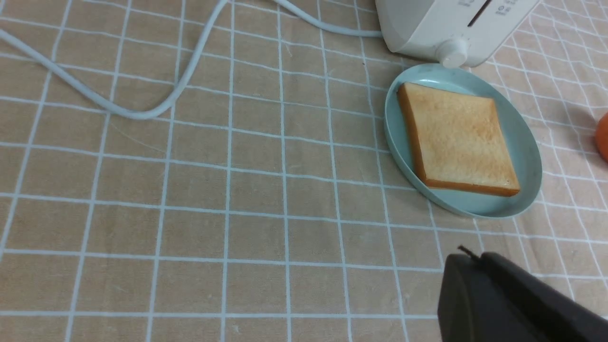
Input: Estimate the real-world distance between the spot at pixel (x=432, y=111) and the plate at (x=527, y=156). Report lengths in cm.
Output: 12.2 centimetres
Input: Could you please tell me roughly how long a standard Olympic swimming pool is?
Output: A standard Olympic swimming pool is 50 metres long.
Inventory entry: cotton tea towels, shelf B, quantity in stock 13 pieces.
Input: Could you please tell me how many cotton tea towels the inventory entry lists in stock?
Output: The entry lists 13 pieces in stock.
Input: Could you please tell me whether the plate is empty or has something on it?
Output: The plate has a slice of bread on it.
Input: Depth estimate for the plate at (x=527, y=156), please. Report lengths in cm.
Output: 46.3 centimetres
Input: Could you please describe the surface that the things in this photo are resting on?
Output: They are resting on a beige tiled surface with pale grout lines.
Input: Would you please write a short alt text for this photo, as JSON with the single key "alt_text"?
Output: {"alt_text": "A slice of bread on a pale blue-green plate beside a white appliance with a cord, on a beige tiled surface."}
